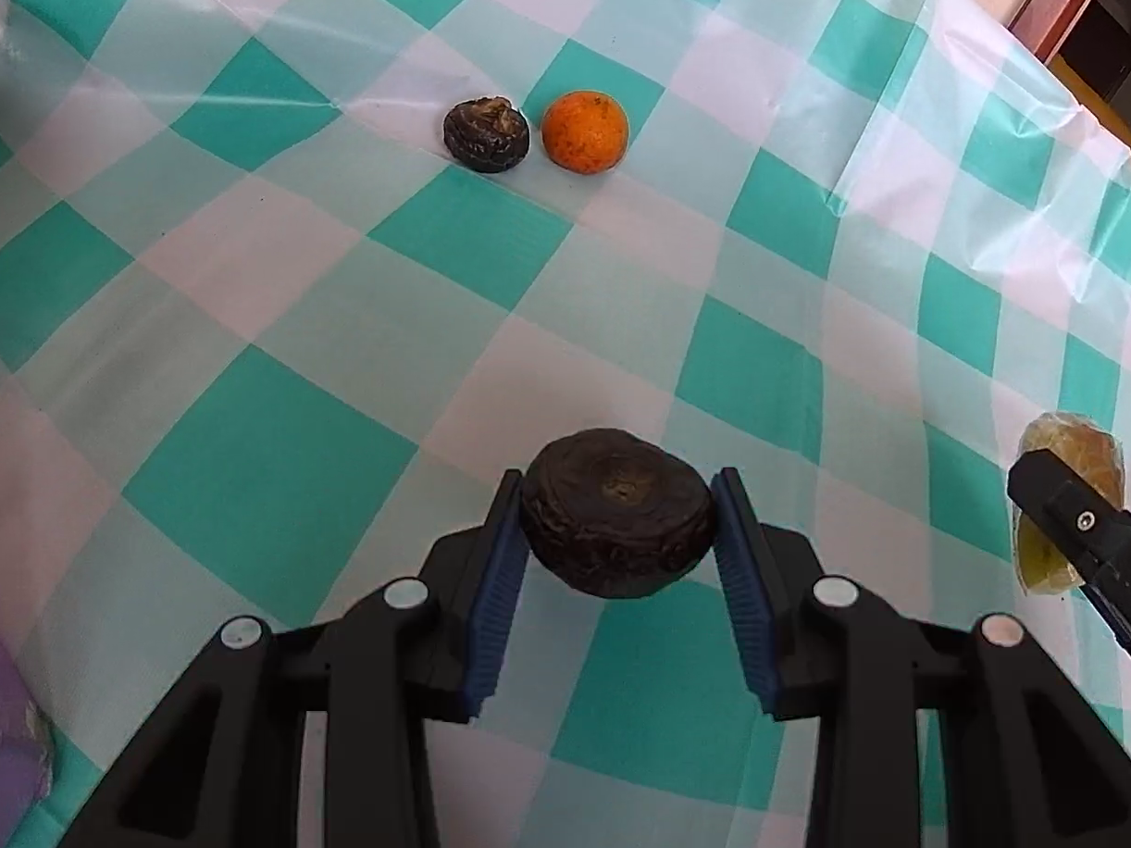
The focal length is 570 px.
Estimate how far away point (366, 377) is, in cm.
14.3
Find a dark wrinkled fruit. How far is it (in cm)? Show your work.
Position in the image: (614, 512)
Edges: (528, 469), (697, 562)
Span in the image = √((697 − 528)² + (562 − 469)²) = 193 px
Real span ≈ 3.8 cm
Distance = focal length × real span ÷ span in the image = 570 × 3.8 ÷ 193 = 11.2 cm
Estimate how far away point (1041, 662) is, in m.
0.054
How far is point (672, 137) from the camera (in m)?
0.273
